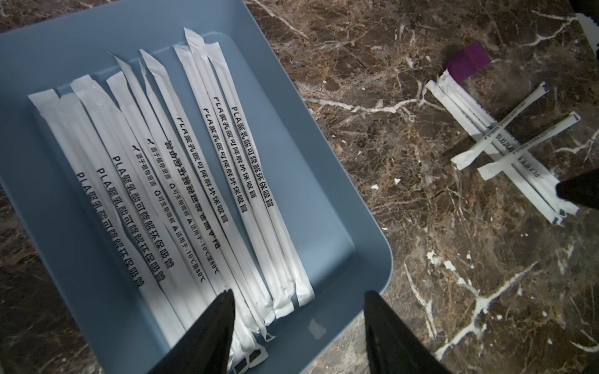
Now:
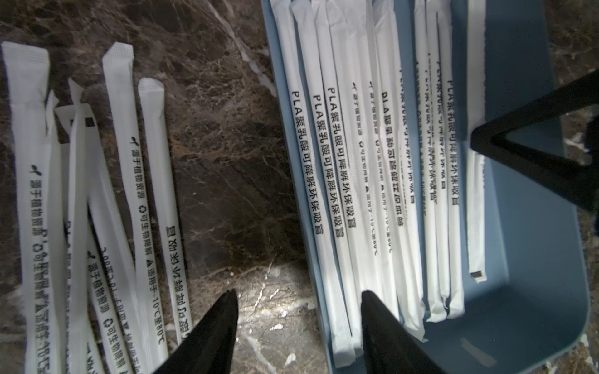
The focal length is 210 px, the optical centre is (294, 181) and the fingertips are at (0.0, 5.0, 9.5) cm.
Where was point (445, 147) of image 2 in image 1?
[246, 162]
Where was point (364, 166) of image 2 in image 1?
[166, 210]
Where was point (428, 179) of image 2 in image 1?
[235, 196]
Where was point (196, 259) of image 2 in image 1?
[20, 362]
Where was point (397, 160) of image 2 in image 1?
[197, 192]
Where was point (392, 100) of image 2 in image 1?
[179, 145]
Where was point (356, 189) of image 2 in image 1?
[165, 232]
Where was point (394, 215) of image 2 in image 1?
[209, 240]
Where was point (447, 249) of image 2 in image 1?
[278, 245]
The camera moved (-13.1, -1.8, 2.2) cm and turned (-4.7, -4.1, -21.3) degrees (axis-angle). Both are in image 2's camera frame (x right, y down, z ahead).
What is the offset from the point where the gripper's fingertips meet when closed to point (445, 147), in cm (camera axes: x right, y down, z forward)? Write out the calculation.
In image 1: (246, 162)
Lens distortion: small
Without the rotation = (246, 162) rotated by (4.7, 4.1, 21.3) degrees = (274, 132)
Shift in x = 274 - 445 = -171 px
Pixels from centre = 274 - 294 = -20 px
Depth = (focal length * move right - pixels from centre * move ahead) / shift = (210 * (-13.1) - (-20) * 2.2) / (-171) = (-2751 - (-44)) / (-171) = -2707 / (-171) = 15.8 cm
Right of the camera ≈ 11.4 cm
Down from the camera ≈ -2.4 cm
From the fingertips = (right, down, depth) - fingertips = (11.4, -2.4, 15.8) - (0.0, 5.0, 9.5) = (11.4, -7.4, 6.3) cm
Between the fingers? no
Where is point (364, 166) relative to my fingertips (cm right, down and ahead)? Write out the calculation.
In image 1: (166, 210)
Lens distortion: small
Without the rotation = (166, 210) rotated by (4.7, 4.1, 21.3) degrees = (187, 148)
Shift in x = 187 - 364 = -177 px
Pixels from centre = 187 - 294 = -107 px
Depth = (focal length * move right - pixels from centre * move ahead) / shift = (210 * (-13.1) - (-107) * 2.2) / (-177) = (-2751 - (-235.4)) / (-177) = -2515.6 / (-177) = 14.2 cm
Right of the camera = (x - centre x) * depth / focal length = (364 - 294) * 14.2 / 210 = 4.7 cm
Down from the camera = (y - centre y) * depth / focal length = (166 - 181) * 14.2 / 210 = -1.0 cm
From the fingertips = (right, down, depth) - fingertips = (4.7, -1.0, 14.2) - (0.0, 5.0, 9.5) = (4.7, -6.0, 4.7) cm
Between the fingers? no
